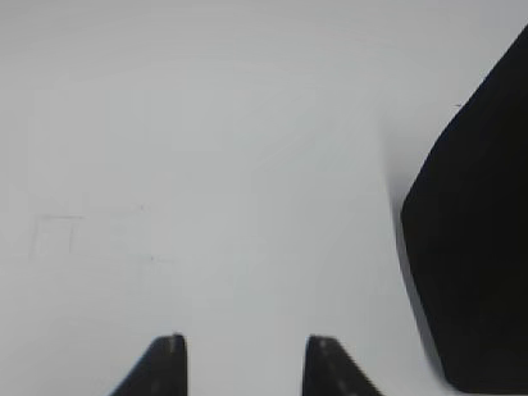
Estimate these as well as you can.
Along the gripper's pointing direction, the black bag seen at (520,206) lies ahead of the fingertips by 22 centimetres.
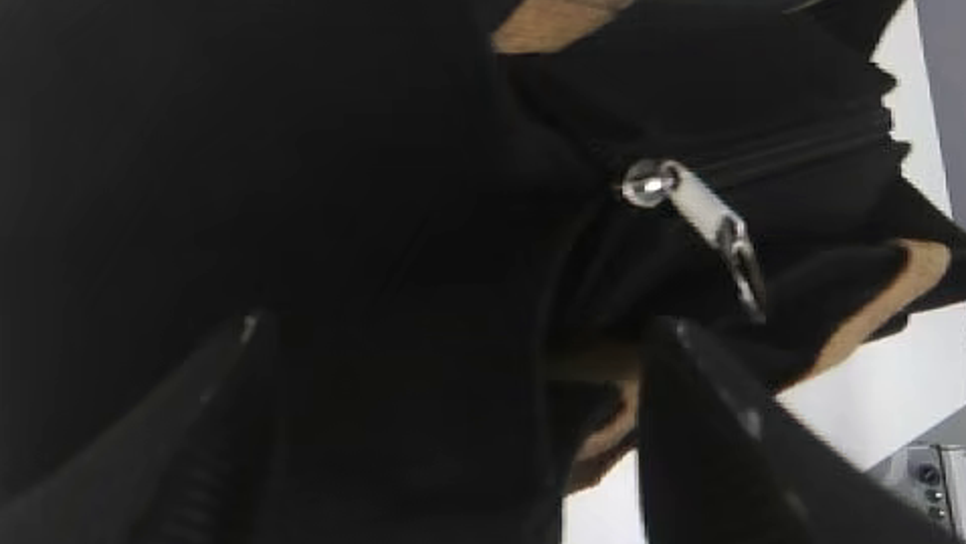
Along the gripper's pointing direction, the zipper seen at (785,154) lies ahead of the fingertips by 12 centimetres.
